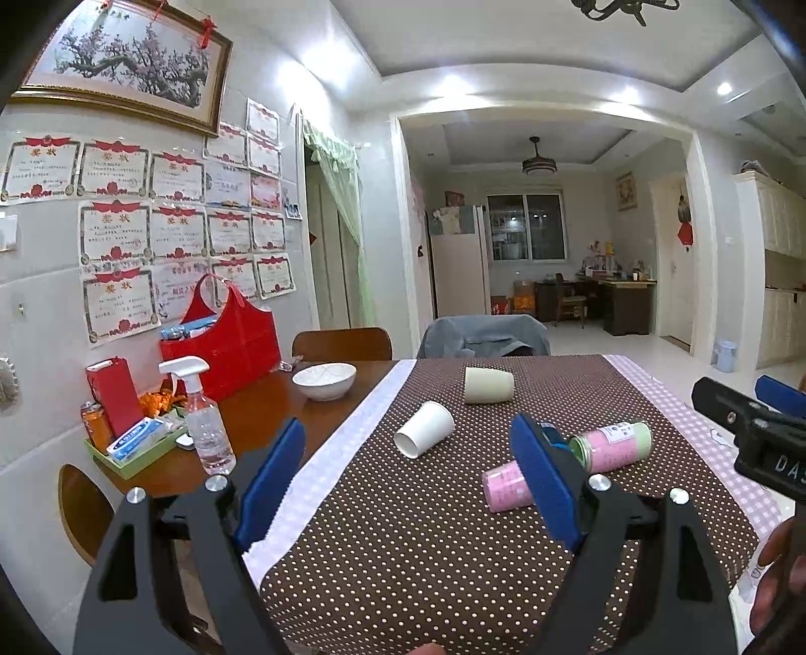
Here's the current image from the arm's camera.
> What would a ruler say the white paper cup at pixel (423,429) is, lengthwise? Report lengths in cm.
About 10.7 cm
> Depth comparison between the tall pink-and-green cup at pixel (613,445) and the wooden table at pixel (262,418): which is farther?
The wooden table
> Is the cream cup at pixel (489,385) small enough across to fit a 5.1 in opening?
Yes
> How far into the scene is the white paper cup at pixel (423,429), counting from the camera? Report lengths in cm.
About 48.4 cm
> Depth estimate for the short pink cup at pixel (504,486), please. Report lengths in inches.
About 12.6 in
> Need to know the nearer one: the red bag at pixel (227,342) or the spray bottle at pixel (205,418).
The spray bottle
